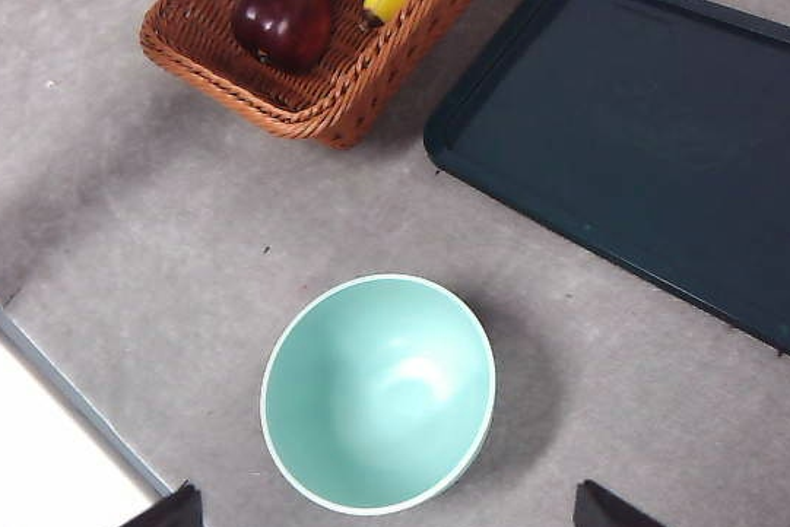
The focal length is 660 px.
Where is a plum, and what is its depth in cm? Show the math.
Pixel: (285, 28)
Endpoints: (235, 35), (330, 35)
Size in the image = 330 - 235 = 95 px
Actual size ≈ 6.2 cm
Distance from the camera = focal length · actual size / size in the image = 660 · 6.2 / 95 = 43.1 cm
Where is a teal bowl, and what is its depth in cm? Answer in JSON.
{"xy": [377, 394], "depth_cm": 36.9}
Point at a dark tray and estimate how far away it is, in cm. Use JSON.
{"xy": [669, 161], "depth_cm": 36.3}
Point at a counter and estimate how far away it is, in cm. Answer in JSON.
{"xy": [130, 218], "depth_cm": 48.3}
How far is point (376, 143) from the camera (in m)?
0.436
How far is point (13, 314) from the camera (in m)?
0.487
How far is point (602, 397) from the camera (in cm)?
33.5
